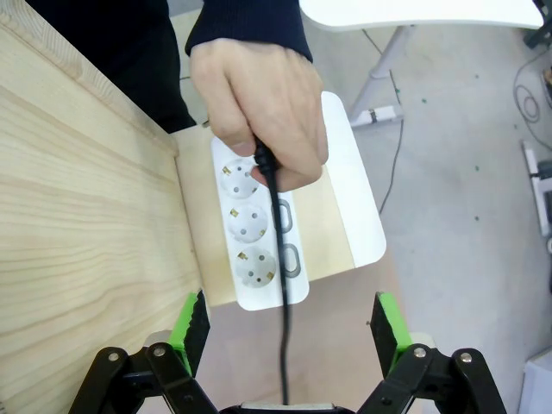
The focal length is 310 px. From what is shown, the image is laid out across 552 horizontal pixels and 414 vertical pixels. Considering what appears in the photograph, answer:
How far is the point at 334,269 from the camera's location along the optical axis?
0.32 metres

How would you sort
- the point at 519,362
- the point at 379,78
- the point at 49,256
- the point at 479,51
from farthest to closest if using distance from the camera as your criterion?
the point at 479,51
the point at 519,362
the point at 379,78
the point at 49,256

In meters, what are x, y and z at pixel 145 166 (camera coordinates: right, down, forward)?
(-0.107, -0.039, 0.238)

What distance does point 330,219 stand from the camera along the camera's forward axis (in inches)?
12.88

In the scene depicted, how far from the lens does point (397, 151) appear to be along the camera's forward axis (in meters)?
1.34

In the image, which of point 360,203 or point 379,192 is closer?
point 360,203

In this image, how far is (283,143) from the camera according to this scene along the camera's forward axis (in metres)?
0.18

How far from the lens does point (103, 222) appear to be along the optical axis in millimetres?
154

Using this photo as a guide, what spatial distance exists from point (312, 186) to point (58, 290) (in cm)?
26.8

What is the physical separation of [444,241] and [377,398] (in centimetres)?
144.0

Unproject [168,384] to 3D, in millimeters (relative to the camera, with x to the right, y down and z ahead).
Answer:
(-30, 48, 75)

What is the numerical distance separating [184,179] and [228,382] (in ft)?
0.87

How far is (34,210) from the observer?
0.324 ft

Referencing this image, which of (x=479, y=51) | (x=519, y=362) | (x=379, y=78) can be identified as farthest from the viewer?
(x=479, y=51)

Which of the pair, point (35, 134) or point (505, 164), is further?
point (505, 164)

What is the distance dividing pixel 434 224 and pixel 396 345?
138.7cm

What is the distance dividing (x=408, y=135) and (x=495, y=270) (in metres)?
0.81

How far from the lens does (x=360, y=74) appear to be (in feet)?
4.49

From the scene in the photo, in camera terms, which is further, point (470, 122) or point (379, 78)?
point (470, 122)

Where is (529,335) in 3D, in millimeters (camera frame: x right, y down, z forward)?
(1422, 682, 1246)

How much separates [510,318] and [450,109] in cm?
113.8

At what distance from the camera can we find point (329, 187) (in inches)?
12.99

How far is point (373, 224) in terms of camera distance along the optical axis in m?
0.33
